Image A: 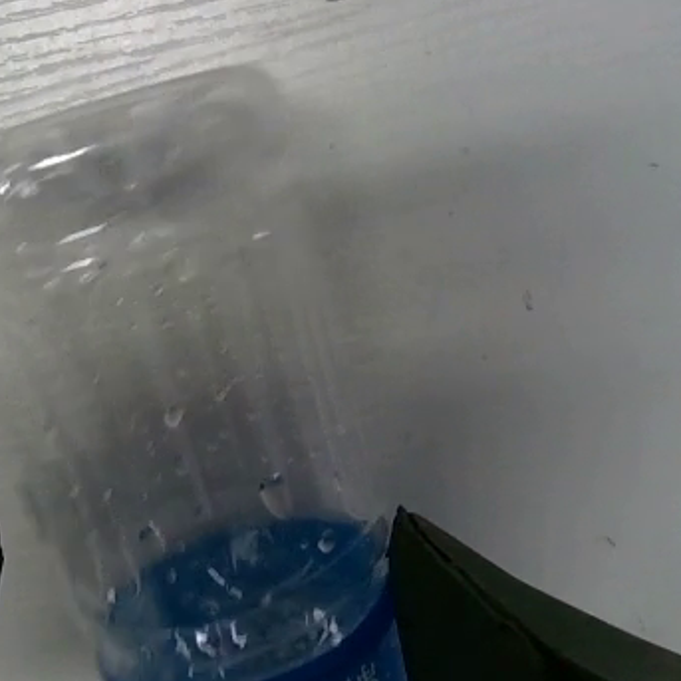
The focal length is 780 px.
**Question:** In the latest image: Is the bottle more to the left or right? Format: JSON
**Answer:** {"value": "left"}

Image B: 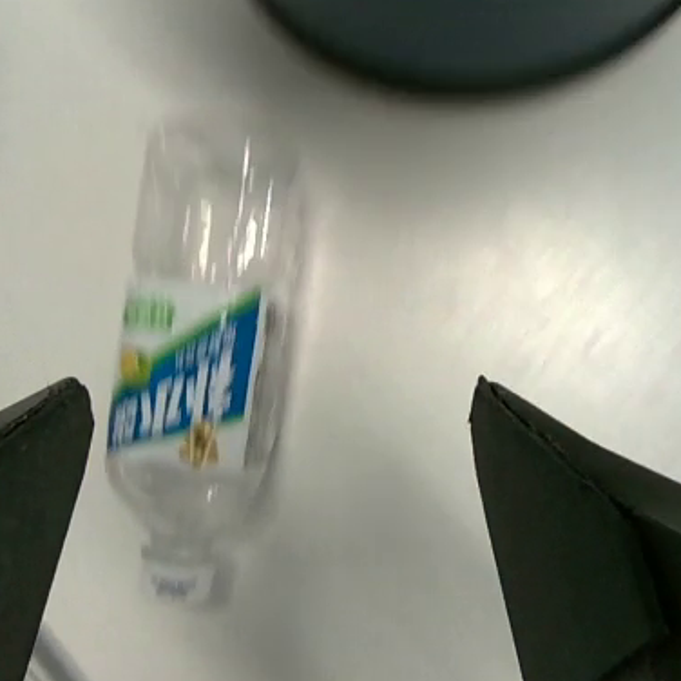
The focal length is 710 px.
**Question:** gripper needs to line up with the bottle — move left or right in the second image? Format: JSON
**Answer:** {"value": "left"}

